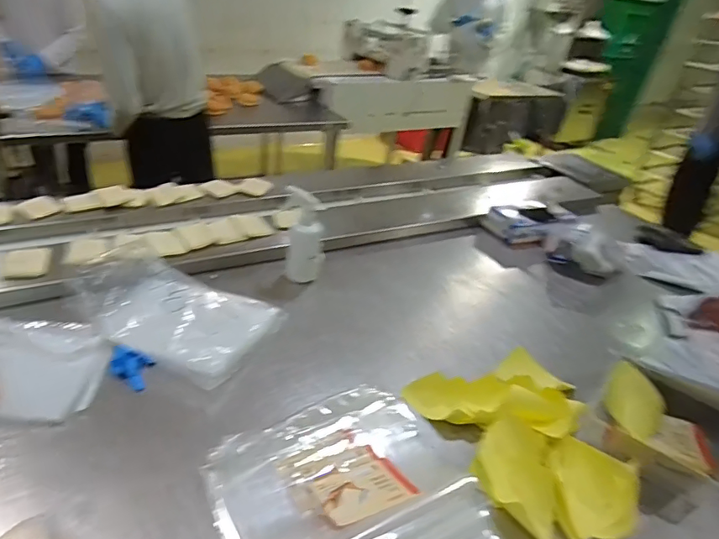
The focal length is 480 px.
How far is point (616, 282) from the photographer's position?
1.34m

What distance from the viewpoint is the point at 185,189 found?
51.31 inches

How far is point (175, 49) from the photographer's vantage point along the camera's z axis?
5.195ft

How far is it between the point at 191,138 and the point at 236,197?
537 millimetres

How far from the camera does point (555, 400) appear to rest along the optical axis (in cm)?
81.5

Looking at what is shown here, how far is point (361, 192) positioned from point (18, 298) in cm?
99.8

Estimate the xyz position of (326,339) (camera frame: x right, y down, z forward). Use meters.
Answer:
(-0.069, 0.134, 0.932)

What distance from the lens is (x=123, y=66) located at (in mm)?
1429

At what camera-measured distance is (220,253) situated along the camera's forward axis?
44.97 inches

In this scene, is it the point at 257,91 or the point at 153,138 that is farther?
the point at 257,91

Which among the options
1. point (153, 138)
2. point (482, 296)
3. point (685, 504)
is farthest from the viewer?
point (153, 138)

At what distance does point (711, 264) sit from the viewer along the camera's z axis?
145.5 centimetres

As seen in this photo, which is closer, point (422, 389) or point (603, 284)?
point (422, 389)

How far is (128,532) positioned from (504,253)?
1.17 metres

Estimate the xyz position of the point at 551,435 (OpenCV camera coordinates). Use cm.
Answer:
(28.2, 24.9, 78.0)

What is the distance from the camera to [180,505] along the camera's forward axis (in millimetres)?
627

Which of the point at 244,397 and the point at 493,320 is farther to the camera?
the point at 493,320

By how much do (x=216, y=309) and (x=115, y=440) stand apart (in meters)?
0.30

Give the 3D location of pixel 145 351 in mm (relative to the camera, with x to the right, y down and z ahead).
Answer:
(-384, 146, 824)

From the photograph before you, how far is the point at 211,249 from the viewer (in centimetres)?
113.9

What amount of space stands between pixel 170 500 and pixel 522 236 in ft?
3.74

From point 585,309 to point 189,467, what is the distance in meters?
1.05

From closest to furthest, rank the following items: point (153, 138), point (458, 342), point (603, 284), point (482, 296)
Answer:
point (458, 342) → point (482, 296) → point (603, 284) → point (153, 138)
